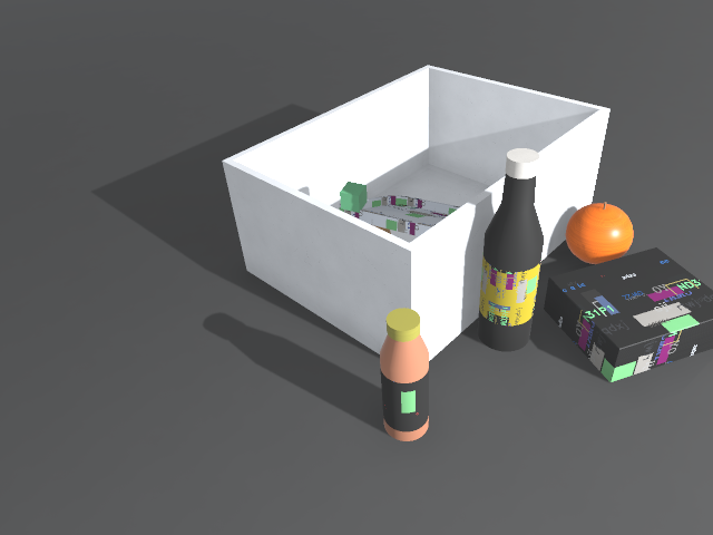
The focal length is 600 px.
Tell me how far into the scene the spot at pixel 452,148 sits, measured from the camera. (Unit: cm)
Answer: 98.7cm
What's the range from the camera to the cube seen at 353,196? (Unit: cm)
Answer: 74.1cm
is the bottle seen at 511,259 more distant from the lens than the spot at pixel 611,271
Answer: no
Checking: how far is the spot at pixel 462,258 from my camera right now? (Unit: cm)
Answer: 64.1cm
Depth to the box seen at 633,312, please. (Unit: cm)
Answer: 64.6cm
